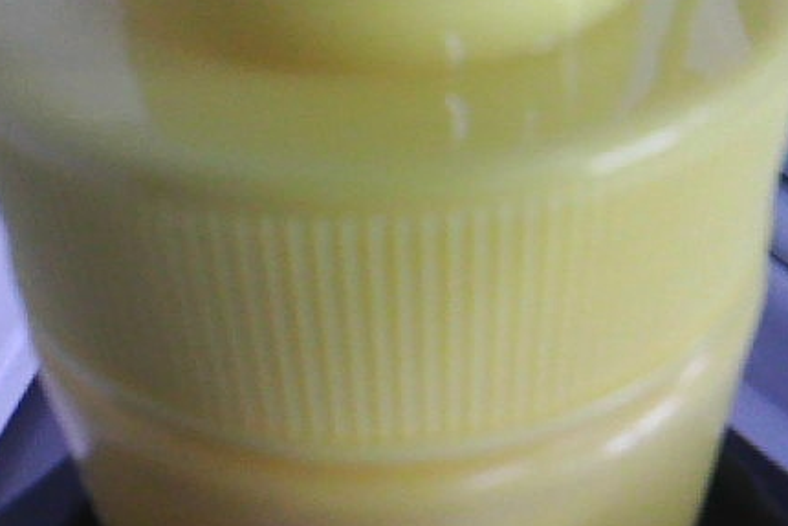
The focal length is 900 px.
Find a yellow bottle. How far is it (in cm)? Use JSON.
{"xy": [382, 112], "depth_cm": 5.4}
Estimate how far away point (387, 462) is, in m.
0.06
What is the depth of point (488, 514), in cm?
6.1
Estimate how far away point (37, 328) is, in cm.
6.5
